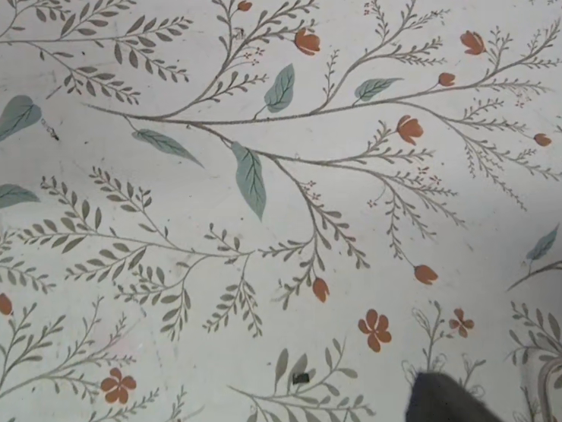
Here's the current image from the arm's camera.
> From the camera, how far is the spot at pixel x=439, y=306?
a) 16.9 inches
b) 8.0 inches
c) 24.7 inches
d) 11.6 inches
d
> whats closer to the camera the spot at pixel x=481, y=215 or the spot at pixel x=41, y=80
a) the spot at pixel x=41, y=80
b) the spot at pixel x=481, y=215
a
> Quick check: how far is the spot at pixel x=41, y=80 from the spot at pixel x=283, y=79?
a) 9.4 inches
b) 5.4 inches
b
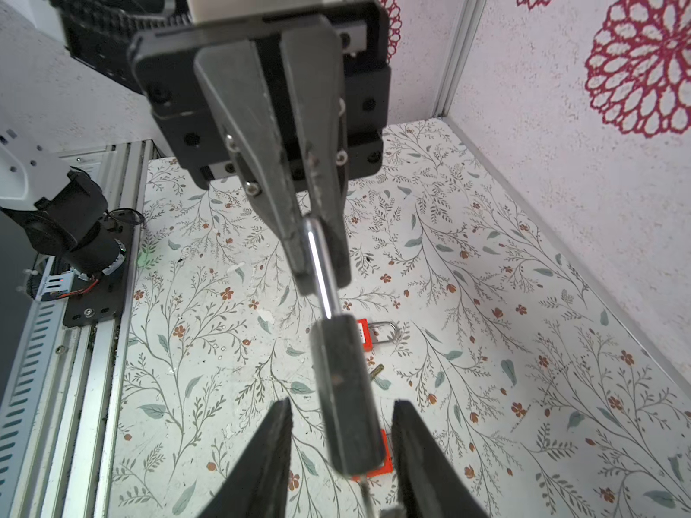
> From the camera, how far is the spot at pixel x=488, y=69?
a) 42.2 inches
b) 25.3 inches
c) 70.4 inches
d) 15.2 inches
b
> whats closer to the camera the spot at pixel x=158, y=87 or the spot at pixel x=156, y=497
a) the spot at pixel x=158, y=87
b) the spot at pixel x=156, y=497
a
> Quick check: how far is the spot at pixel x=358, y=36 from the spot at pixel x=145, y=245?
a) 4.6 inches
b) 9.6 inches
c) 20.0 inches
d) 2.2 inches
c
